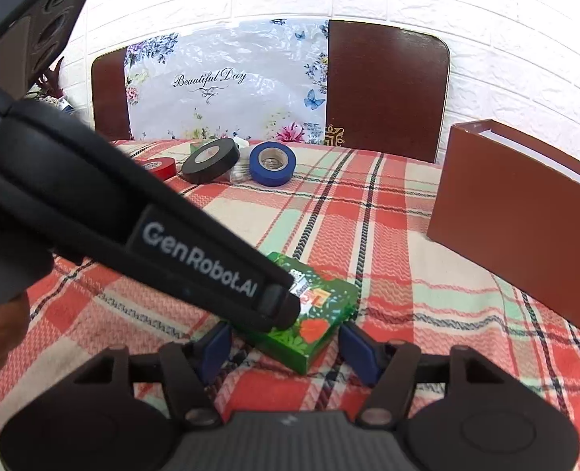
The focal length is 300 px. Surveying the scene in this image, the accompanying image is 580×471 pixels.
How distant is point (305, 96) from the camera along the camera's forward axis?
1.554 ft

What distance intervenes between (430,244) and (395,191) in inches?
4.19

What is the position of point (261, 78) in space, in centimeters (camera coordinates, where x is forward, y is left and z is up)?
(47.8, 5.1, 28.2)

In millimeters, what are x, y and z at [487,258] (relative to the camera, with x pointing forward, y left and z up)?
(202, -161, -15)

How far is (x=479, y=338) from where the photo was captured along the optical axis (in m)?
0.142

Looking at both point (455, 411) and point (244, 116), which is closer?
point (455, 411)

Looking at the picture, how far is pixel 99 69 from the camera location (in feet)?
1.815

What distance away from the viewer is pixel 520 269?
0.179m

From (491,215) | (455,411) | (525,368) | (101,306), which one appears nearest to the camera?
(455,411)

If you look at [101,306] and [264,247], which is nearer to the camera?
[101,306]

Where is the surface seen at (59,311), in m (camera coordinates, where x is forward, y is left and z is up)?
(0.151, 0.157, -0.047)

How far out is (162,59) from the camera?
50.1 centimetres

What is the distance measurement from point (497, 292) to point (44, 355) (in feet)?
1.009

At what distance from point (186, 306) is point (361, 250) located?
135 mm

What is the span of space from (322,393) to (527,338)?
14.5 cm

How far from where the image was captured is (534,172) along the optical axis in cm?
14.6

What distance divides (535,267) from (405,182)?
0.206m

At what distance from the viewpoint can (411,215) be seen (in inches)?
11.06

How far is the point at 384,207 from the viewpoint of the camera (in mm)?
295

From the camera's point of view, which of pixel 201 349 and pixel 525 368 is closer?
pixel 201 349

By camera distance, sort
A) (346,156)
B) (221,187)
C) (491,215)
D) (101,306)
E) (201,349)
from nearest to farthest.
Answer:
(201,349) → (101,306) → (491,215) → (221,187) → (346,156)

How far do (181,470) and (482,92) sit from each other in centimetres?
57.6

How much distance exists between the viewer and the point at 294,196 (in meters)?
0.310
